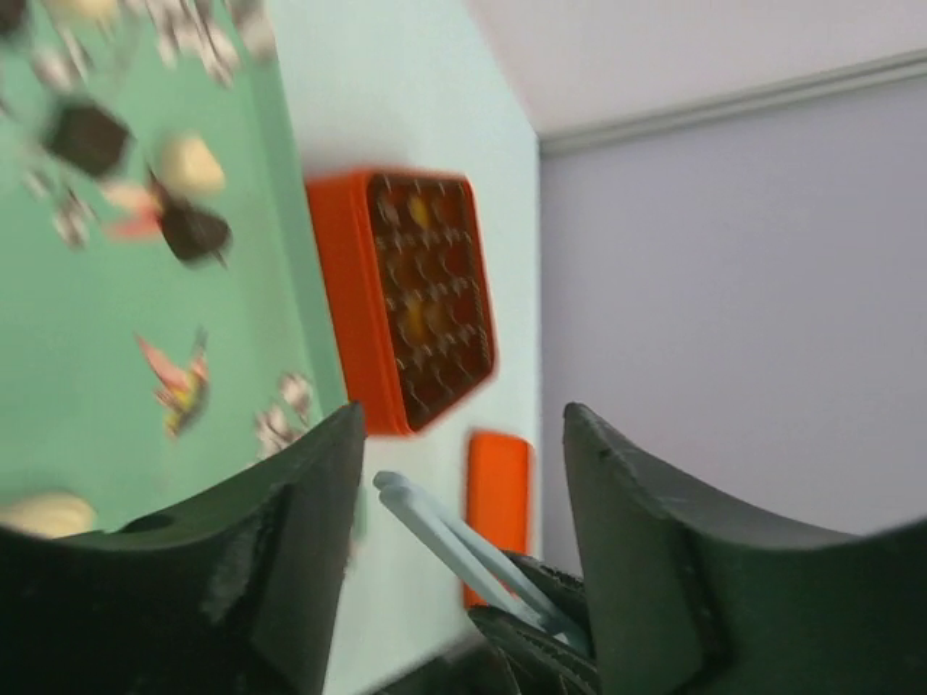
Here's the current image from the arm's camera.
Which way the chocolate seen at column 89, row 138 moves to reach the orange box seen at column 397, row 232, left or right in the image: right.
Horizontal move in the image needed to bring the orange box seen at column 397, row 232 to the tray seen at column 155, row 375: left.
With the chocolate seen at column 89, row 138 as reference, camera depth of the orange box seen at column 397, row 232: farther.
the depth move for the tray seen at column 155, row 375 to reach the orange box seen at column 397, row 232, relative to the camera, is farther
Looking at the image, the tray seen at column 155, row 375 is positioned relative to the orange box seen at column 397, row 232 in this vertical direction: down.
